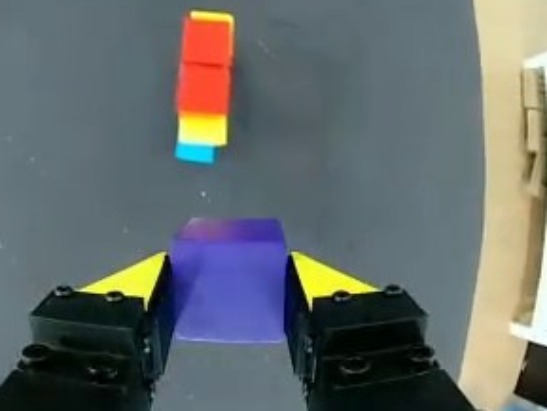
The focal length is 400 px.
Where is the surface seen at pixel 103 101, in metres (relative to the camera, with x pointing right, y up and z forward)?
(-0.150, 0.087, 0.321)

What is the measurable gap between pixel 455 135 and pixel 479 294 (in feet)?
3.83

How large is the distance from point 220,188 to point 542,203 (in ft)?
5.19

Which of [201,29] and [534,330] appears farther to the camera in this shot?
[534,330]

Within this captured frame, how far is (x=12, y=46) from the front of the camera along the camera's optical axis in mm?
293

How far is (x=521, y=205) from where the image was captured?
1.38 meters

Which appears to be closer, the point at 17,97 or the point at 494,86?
the point at 17,97

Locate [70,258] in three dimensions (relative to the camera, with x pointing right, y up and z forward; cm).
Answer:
(-17.7, -5.5, 32.4)

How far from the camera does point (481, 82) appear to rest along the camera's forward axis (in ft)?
1.41

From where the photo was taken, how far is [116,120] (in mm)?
326

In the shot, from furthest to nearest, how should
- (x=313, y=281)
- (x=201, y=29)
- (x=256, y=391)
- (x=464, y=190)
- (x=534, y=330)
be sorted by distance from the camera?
(x=534, y=330), (x=464, y=190), (x=256, y=391), (x=201, y=29), (x=313, y=281)

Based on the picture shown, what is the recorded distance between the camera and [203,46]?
0.23 metres

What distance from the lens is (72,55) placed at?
310 millimetres

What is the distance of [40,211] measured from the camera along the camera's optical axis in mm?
314

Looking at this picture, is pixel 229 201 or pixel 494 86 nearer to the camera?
pixel 229 201

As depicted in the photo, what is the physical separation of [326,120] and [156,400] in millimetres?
324

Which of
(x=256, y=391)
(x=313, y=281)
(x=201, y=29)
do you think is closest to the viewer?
(x=313, y=281)

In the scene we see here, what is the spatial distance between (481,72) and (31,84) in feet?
1.64

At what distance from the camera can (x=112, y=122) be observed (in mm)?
326

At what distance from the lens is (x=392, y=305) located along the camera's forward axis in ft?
0.28

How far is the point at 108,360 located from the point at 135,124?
29.2 cm

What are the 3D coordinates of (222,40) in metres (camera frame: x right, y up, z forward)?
(-0.031, 0.101, 0.230)
